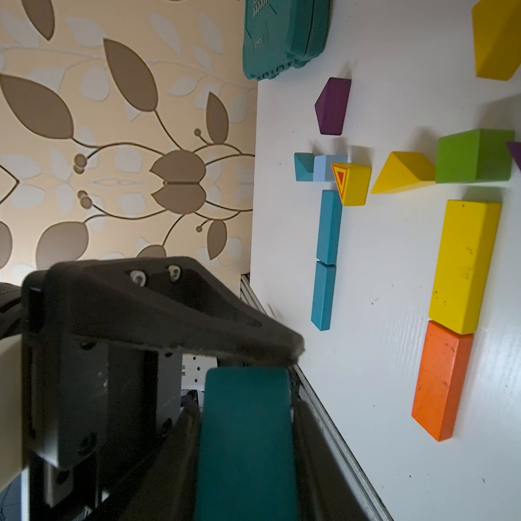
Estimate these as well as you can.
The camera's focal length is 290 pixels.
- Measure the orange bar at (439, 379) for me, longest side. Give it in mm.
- 89 millimetres
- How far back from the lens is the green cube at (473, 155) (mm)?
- 182 millimetres
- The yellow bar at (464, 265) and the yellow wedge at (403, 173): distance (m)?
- 0.08 metres
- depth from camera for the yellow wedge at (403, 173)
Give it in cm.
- 24 centimetres
